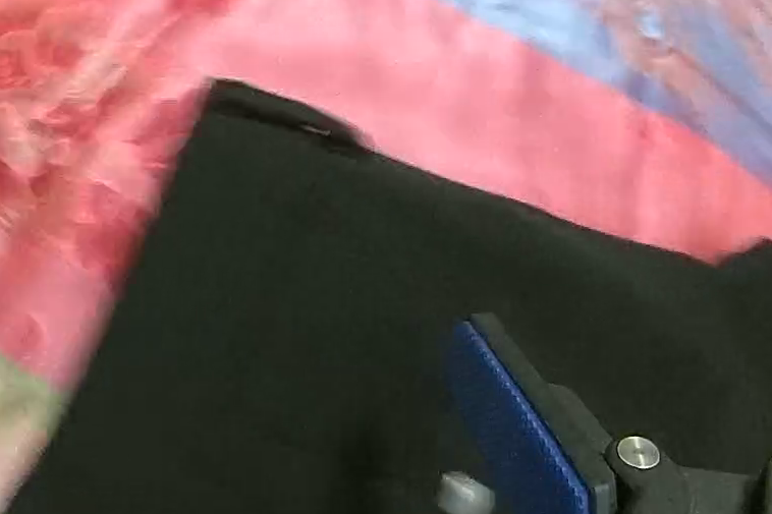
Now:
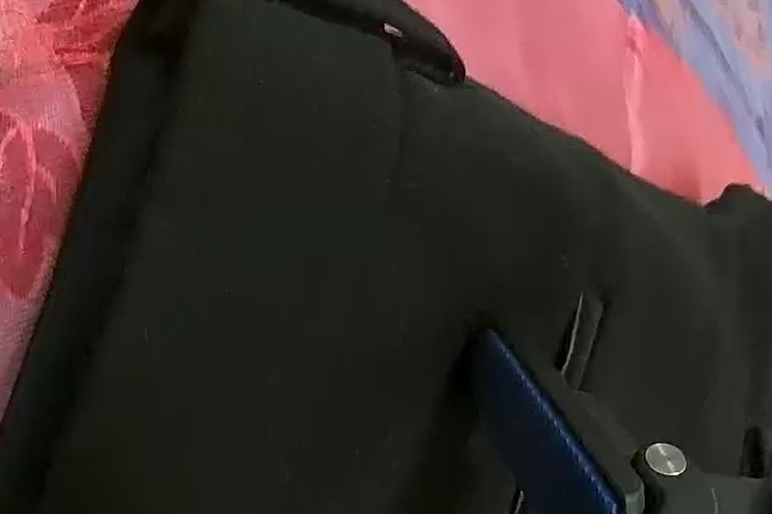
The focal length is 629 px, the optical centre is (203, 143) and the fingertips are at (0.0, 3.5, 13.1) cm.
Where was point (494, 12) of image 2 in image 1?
[483, 127]
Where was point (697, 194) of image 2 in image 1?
[708, 250]
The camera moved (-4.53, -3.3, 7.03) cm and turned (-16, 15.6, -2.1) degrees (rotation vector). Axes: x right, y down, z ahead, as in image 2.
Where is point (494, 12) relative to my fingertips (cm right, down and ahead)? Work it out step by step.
In image 1: (483, 127)
Lens distortion: large, but it mostly cancels out here
With the camera's turn undone = (483, 127) rotated by (16, -15.6, 2.1) degrees = (306, -40)
Disparity in x = 306 − 494 = -188 px
Pixels from centre = 306 − 203 = 103 px
Depth = (focal length × move right − pixels from centre × move ahead) / disparity = (629 × (-4.53) − 103 × 7.03) / (-188) = (-2849.37 − 724.09) / (-188) = -3573.46 / (-188) = 19.0 cm
Right of the camera ≈ 9.7 cm
Down from the camera ≈ -4.3 cm
Offset = (right, down, depth) − fingertips = (9.7, -4.3, 19.0) − (0.0, 3.5, 13.1) = (9.7, -7.8, 5.9) cm
Between the fingers? no
